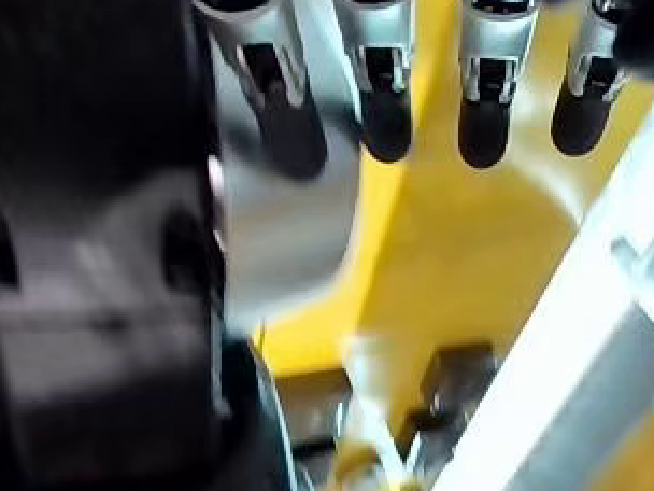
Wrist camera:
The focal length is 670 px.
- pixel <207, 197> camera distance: 14.6 centimeters.
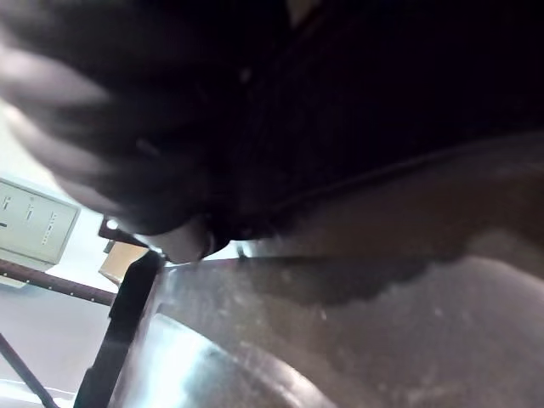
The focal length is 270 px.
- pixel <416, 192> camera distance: 8.8 centimeters.
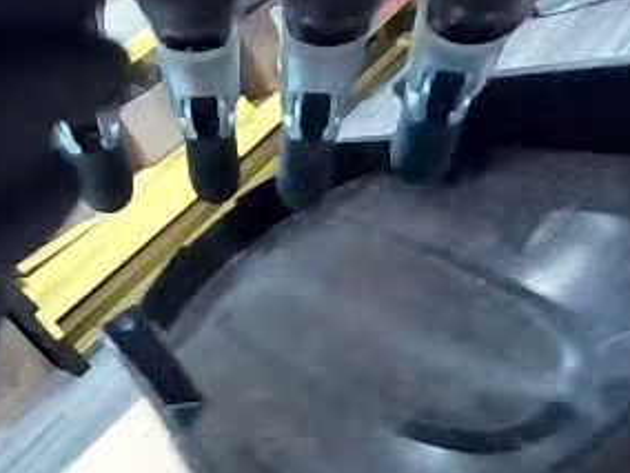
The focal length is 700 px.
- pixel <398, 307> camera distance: 24.0 centimeters.
